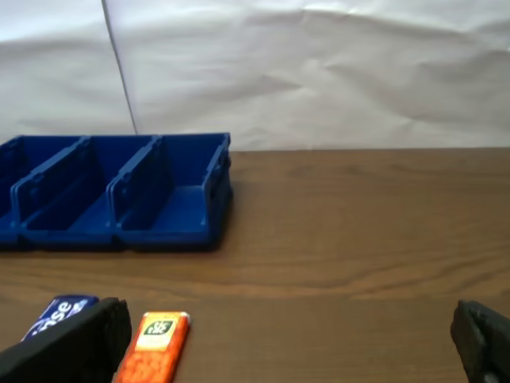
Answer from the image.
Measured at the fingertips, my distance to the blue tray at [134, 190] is 33.9 cm.
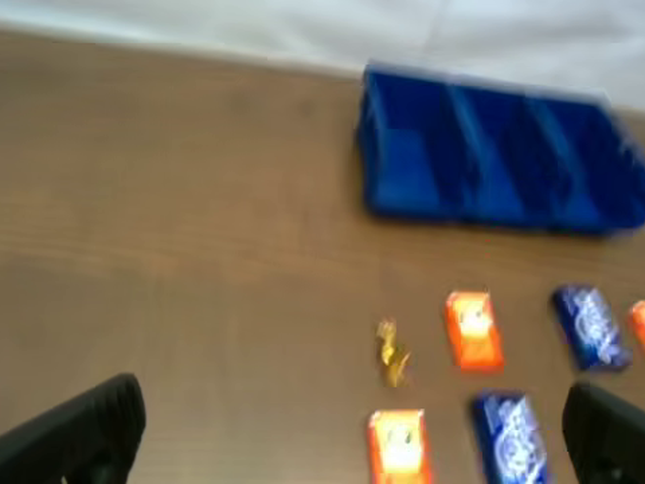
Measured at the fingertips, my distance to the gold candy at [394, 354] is 24.8 cm.
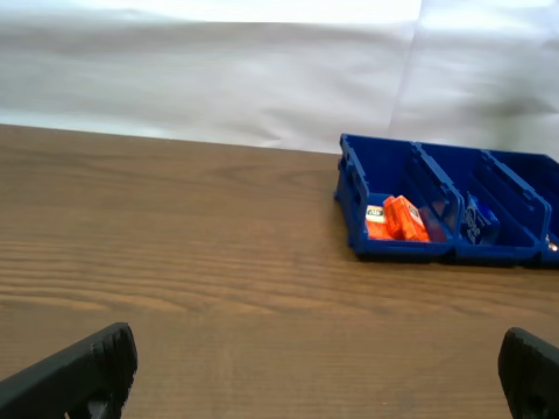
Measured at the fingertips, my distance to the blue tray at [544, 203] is 38.2 cm.
